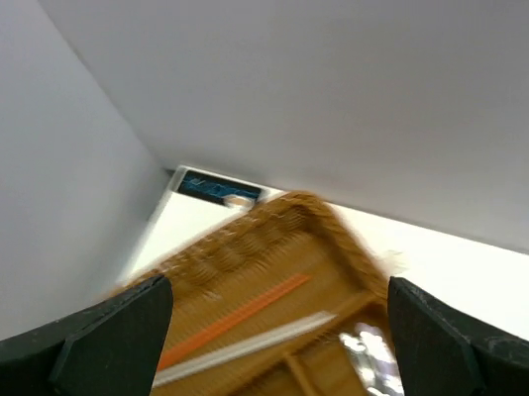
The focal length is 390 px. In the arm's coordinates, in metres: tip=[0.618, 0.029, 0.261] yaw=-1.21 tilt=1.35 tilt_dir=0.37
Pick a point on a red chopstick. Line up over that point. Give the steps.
Red chopstick: pixel (235, 318)
Spot straight below the gripper: (301, 364)
Offset right in the image: about -0.065 m
Offset up in the image: about 0.051 m
Image right, in the arm's axes = (cos(yaw), sin(yaw)) = (cos(-1.21), sin(-1.21)) = (0.353, -0.936)
Image up, in the arm's axes = (-sin(yaw), cos(yaw)) = (0.936, 0.353)
Move = offset right * image right + offset up * image up = -0.065 * (0.353, -0.936) + 0.051 * (0.936, 0.353) = (0.025, 0.079) m
Target = tip + move = (0.618, 0.029) + (0.025, 0.079) = (0.643, 0.108) m
Distance to move = sqrt(0.025^2 + 0.079^2) = 0.083 m
Lined up before moving (within 0.02 m)? 0.083 >= 0.02, so no
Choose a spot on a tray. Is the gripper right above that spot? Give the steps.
Tray: pixel (279, 223)
Spot straight below the gripper: (301, 364)
Offset right in the image: about -0.021 m
Offset up in the image: about 0.138 m
Image right, in the arm's axes = (cos(yaw), sin(yaw)) = (cos(-1.21), sin(-1.21)) = (0.353, -0.936)
Image up, in the arm's axes = (-sin(yaw), cos(yaw)) = (0.936, 0.353)
Move = offset right * image right + offset up * image up = -0.021 * (0.353, -0.936) + 0.138 * (0.936, 0.353) = (0.122, 0.068) m
Target = tip + move = (0.618, 0.029) + (0.122, 0.068) = (0.740, 0.097) m
Distance to move = sqrt(0.122^2 + 0.068^2) = 0.140 m
Lined up (within 0.02 m)? 0.140 >= 0.02, so no
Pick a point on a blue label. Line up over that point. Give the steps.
Blue label: pixel (215, 188)
Spot straight below the gripper: (301, 364)
Offset right in the image: about -0.100 m
Offset up in the image: about 0.207 m
Image right, in the arm's axes = (cos(yaw), sin(yaw)) = (cos(-1.21), sin(-1.21)) = (0.353, -0.936)
Image up, in the arm's axes = (-sin(yaw), cos(yaw)) = (0.936, 0.353)
Move = offset right * image right + offset up * image up = -0.100 * (0.353, -0.936) + 0.207 * (0.936, 0.353) = (0.158, 0.167) m
Target = tip + move = (0.618, 0.029) + (0.158, 0.167) = (0.776, 0.196) m
Distance to move = sqrt(0.158^2 + 0.167^2) = 0.230 m
Lined up before moving (within 0.02 m)? 0.230 >= 0.02, so no
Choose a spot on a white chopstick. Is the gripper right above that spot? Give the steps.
White chopstick: pixel (245, 346)
Spot straight below the gripper: (301, 364)
Offset right in the image: about -0.054 m
Offset up in the image: about 0.023 m
Image right, in the arm's axes = (cos(yaw), sin(yaw)) = (cos(-1.21), sin(-1.21)) = (0.353, -0.936)
Image up, in the arm's axes = (-sin(yaw), cos(yaw)) = (0.936, 0.353)
Move = offset right * image right + offset up * image up = -0.054 * (0.353, -0.936) + 0.023 * (0.936, 0.353) = (0.002, 0.059) m
Target = tip + move = (0.618, 0.029) + (0.002, 0.059) = (0.620, 0.088) m
Distance to move = sqrt(0.002^2 + 0.059^2) = 0.059 m
Lined up (within 0.02 m)? 0.059 >= 0.02, so no
